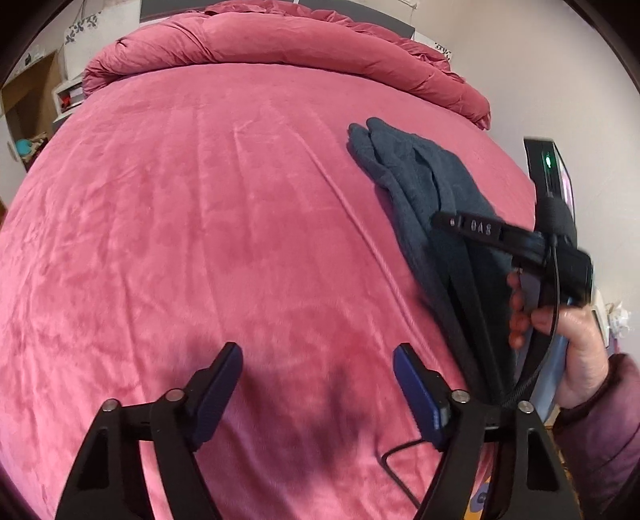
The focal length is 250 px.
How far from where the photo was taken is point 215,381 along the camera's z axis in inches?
3.28

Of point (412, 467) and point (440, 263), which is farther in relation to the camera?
point (440, 263)

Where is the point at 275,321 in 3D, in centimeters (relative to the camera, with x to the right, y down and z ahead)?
(-3.2, 3.2, 17.7)

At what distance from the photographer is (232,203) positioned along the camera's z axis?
215mm

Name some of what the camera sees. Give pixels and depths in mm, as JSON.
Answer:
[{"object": "pink bedspread", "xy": [200, 240], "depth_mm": 189}]

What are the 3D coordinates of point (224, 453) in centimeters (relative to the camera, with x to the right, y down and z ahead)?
(-6.4, 12.0, 12.7)

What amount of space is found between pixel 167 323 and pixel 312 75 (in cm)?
66.5

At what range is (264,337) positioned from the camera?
0.169 meters

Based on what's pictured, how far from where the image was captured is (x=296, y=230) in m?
0.218

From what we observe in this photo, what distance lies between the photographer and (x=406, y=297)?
215 millimetres

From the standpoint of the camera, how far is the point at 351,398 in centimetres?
16.6

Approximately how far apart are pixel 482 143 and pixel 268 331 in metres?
0.919

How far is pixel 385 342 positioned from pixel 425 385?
11.3 centimetres

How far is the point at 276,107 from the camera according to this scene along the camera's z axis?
33.3 cm

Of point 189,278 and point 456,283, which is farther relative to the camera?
point 456,283

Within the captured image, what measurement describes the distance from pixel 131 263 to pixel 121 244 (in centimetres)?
2.6

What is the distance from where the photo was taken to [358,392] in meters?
0.169

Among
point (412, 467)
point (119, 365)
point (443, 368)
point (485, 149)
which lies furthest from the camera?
point (485, 149)
